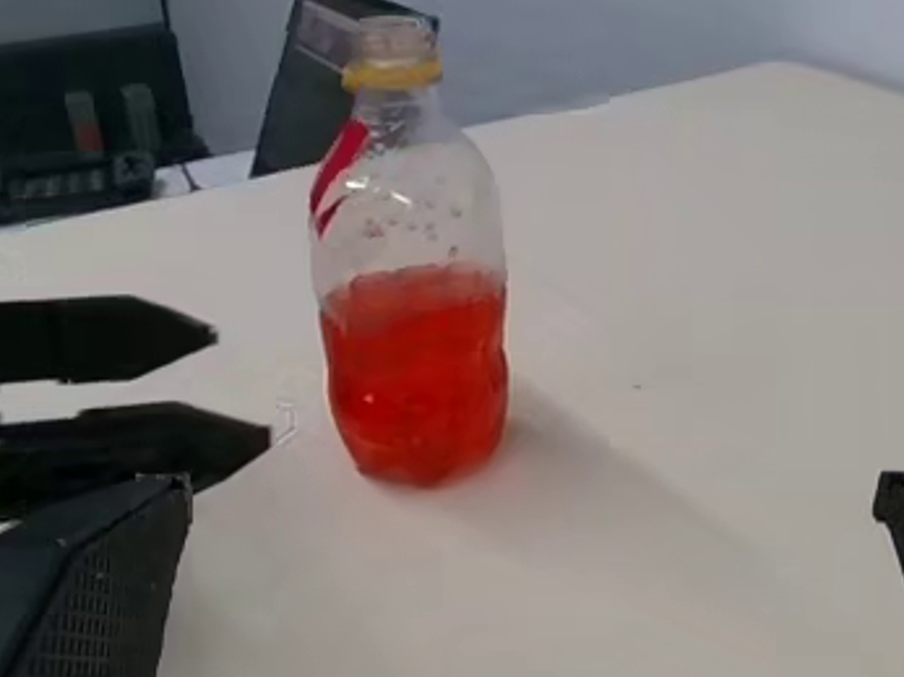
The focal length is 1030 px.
### Quick check: width of the bottle? Use cm. Leave out the unit.
6.6

### What is the maximum extent of the bottle? Use cm. Leave out the unit.
16.7

